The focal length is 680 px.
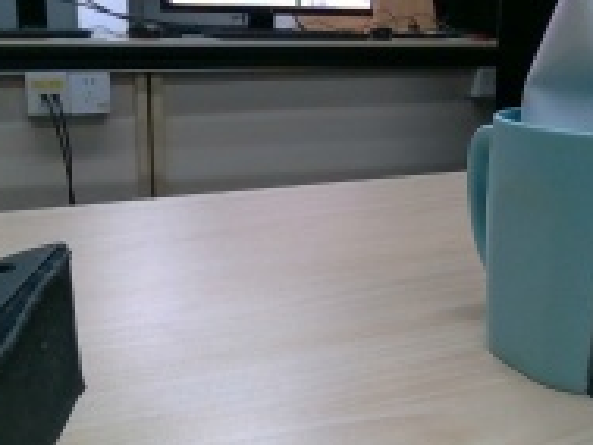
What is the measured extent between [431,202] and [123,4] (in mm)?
1481

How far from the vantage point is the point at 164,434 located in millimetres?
232

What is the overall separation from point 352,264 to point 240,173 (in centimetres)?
118.2

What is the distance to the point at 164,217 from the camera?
0.48 meters

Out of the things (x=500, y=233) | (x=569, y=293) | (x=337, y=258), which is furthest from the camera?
(x=337, y=258)

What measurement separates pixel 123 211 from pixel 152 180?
3.355 feet

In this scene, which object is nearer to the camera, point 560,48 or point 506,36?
point 560,48

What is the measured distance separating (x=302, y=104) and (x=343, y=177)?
211mm

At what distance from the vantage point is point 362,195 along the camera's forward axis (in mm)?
564

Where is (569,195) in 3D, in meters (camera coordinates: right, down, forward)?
(0.095, -0.009, 0.241)

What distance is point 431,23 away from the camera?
2071 mm

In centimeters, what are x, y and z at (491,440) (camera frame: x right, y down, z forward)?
(6.6, 7.5, 23.4)

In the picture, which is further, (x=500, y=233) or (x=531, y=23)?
(x=531, y=23)

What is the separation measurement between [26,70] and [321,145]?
673 millimetres

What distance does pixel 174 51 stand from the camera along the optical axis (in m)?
1.36

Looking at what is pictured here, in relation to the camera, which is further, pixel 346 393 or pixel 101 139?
pixel 101 139

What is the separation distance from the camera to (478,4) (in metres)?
1.77

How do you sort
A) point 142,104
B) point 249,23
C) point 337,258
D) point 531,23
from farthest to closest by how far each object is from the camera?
point 249,23 > point 531,23 > point 142,104 > point 337,258

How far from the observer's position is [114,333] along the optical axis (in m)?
0.31

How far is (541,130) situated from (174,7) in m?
1.63

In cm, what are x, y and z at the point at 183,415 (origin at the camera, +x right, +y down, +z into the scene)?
(-4.1, 7.0, 24.4)

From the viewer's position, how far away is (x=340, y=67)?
1565mm

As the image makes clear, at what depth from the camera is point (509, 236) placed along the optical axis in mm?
269
